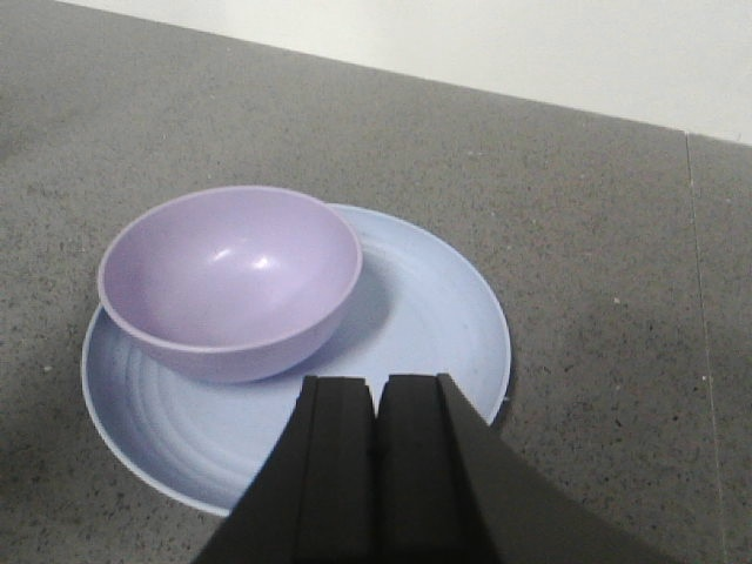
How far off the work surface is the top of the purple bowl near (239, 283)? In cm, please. It reaches 6.4 cm.
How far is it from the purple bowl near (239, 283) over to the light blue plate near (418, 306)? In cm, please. Around 11.2 cm, point to point.
